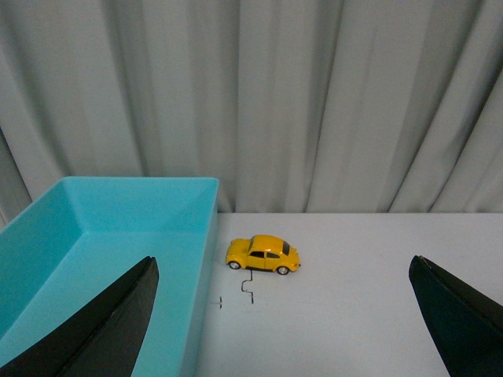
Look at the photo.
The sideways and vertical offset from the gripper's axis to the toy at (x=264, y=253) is 1.0 centimeters to the right and 21.8 centimeters down.
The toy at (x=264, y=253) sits 33.6 centimeters from the gripper's fingertips.
